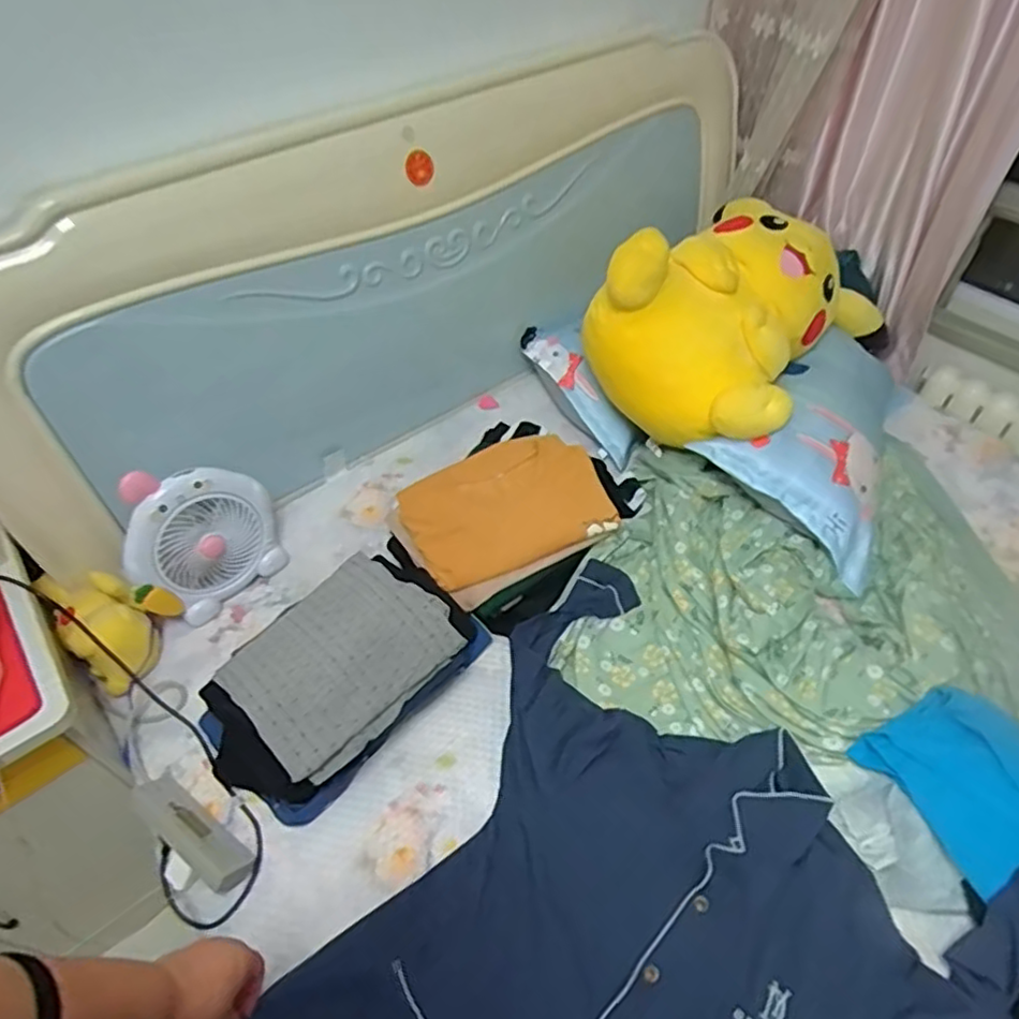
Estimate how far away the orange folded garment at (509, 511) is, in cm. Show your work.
Edges: (415, 557), (593, 458)
Actual size ≈ 39.8 cm
Size in the image = √((593 - 415)² + (557 - 458)²) = 204 px
Focal length ≈ 670 px
Distance from the camera = focal length · actual size / size in the image = 670 · 39.8 / 204 = 130.7 cm
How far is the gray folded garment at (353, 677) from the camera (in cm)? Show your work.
Edges: (219, 776), (438, 587)
Actual size ≈ 46.4 cm
Size in the image = √((438 - 219)² + (776 - 587)²) = 289 px
Distance from the camera = focal length · actual size / size in the image = 670 · 46.4 / 289 = 107.6 cm
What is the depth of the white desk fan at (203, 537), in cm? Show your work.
Edges: (122, 557), (289, 557)
Actual size ≈ 30.4 cm
Size in the image = 289 - 122 = 167 px
Distance from the camera = focal length · actual size / size in the image = 670 · 30.4 / 167 = 122.0 cm
